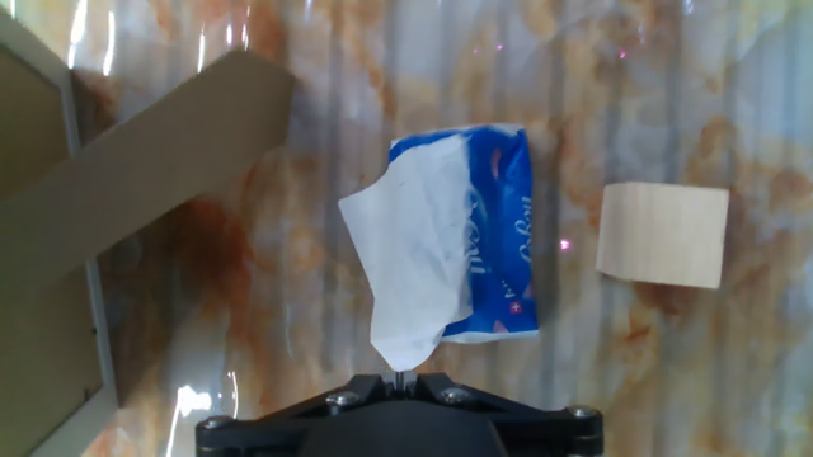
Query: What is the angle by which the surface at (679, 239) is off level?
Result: 1 deg.
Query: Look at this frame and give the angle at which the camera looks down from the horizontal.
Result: 87 deg.
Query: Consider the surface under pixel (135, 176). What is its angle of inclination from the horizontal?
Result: 75 deg.
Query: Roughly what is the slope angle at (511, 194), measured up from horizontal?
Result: 7 deg.
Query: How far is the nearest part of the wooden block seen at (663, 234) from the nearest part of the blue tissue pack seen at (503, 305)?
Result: 46 millimetres.
